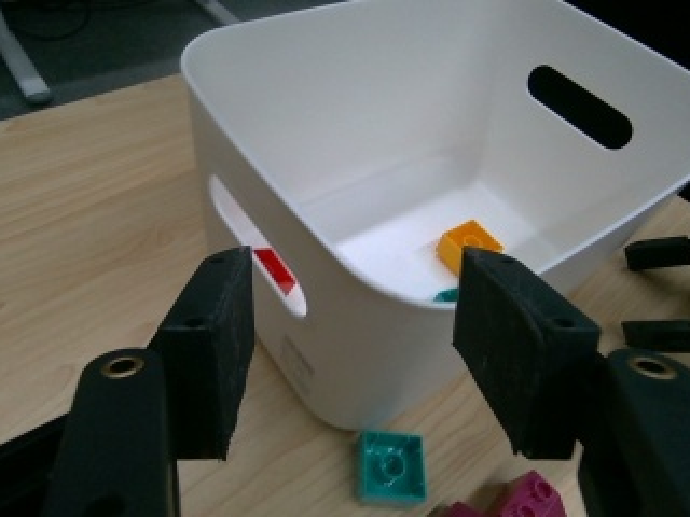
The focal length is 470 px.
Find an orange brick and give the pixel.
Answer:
(468, 240)

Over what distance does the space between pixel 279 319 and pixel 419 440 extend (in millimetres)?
99

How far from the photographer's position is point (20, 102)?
1.298 metres

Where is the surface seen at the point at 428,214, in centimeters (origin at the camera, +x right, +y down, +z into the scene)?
(6.5, -3.5, 37.6)

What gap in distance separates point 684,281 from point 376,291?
14.19 inches

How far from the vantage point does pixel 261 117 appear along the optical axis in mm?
273

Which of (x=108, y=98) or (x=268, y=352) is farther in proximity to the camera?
(x=108, y=98)

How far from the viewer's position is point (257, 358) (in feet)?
0.918

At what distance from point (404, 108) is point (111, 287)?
24.5cm

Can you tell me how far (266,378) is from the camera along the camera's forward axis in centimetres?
27.4

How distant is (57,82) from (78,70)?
93 mm

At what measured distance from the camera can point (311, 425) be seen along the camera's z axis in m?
0.262

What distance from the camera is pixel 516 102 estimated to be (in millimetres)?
360

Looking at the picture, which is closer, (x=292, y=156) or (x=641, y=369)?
(x=641, y=369)

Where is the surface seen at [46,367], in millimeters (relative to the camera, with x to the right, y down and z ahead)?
(-169, 62, 251)

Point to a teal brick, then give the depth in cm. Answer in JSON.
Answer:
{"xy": [393, 466], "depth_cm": 24.3}

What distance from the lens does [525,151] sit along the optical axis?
1.212ft

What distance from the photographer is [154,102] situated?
1.336 ft

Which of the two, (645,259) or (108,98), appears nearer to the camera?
(645,259)
